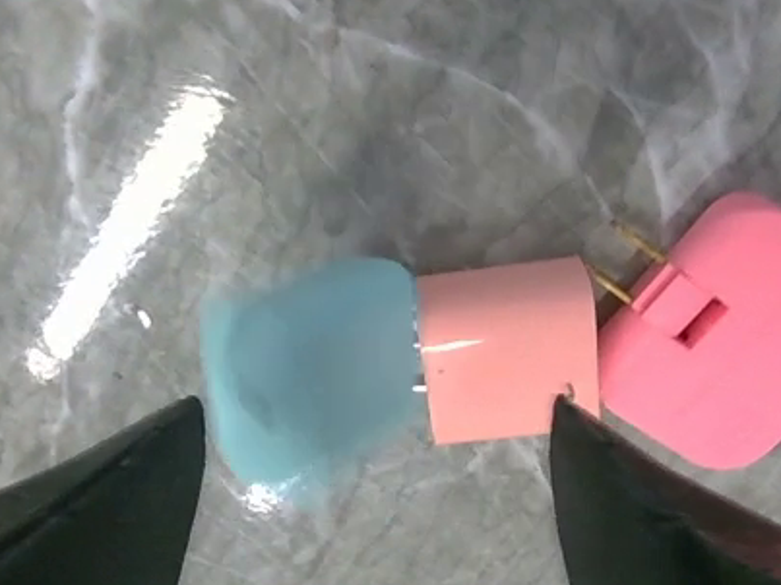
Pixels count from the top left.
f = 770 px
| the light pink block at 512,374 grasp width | 41 mm |
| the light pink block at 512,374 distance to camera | 184 mm |
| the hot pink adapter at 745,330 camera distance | 188 mm |
